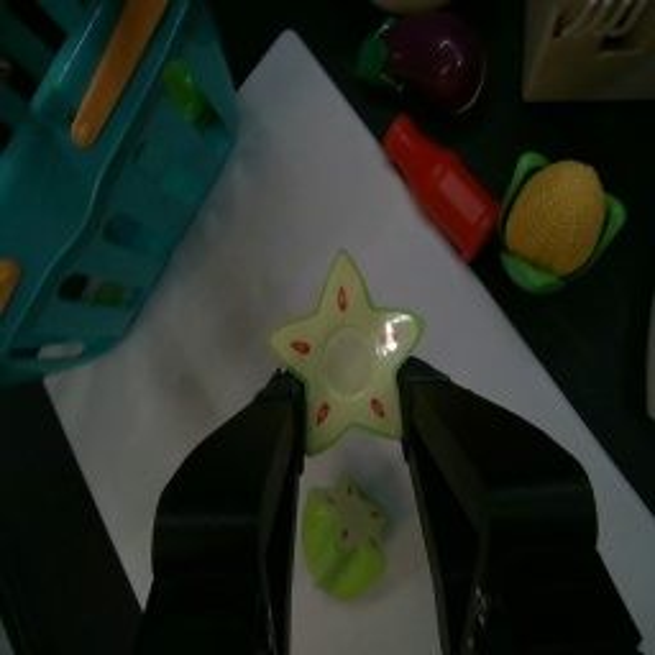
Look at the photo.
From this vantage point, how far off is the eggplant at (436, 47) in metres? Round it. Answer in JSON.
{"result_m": 0.22}
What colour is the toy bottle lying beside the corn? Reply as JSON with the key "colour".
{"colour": "red"}
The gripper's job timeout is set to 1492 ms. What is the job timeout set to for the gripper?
1492 ms
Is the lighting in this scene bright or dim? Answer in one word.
Dim
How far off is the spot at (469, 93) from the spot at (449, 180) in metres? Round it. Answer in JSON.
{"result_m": 0.04}
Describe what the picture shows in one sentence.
A black gripper holds a star-shaped toy fruit slice above a white sheet, with another green toy piece below it and a basket and other toy foods around.
